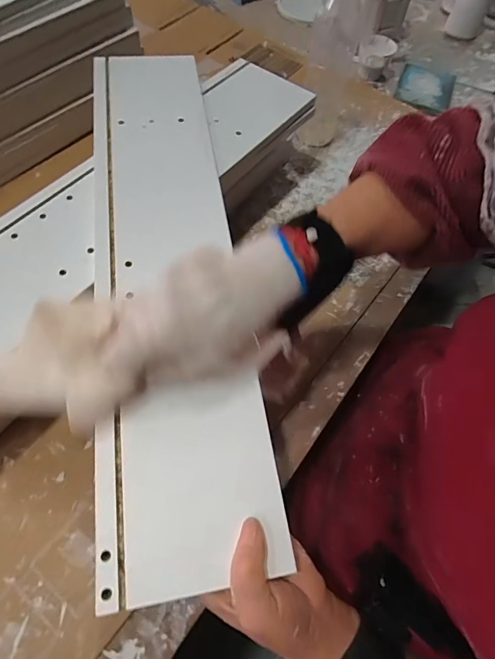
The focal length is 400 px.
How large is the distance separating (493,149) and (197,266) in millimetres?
207

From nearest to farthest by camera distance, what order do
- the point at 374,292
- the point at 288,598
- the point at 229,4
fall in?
the point at 288,598, the point at 374,292, the point at 229,4

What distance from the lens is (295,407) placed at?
0.42 meters

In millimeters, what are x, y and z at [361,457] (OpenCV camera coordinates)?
(106, 118, 370)

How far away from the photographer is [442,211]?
0.28 m

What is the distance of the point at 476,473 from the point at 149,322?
19.7 cm

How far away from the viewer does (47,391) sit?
0.879 ft

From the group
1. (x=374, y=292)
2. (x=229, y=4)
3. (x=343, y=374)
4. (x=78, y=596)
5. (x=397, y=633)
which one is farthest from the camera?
(x=229, y=4)

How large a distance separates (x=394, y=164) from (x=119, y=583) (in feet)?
1.08

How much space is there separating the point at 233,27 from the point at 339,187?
44.4 cm

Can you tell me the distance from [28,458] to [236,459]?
0.730 feet

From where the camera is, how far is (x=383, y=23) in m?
0.74

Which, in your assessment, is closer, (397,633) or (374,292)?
(397,633)

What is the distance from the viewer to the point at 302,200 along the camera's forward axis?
1.841 feet

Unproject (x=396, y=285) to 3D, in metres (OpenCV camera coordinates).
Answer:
(0.186, -0.055, 0.497)

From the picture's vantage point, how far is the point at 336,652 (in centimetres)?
25.2

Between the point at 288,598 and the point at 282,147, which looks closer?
the point at 288,598

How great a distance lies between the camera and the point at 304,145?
1.997ft

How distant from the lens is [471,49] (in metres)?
0.80

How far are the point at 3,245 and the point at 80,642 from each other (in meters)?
0.34

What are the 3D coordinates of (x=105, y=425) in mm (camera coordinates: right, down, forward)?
(-99, 67, 278)

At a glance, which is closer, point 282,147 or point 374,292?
point 374,292

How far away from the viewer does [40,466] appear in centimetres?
37.3
